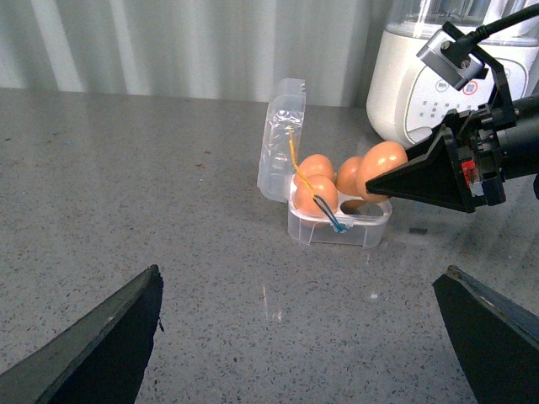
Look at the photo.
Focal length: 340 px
the box seen at (337, 229) left-right offset	Right: 2.1 inches
the egg seen at (381, 164) side relative to gripper (left/right)	Right
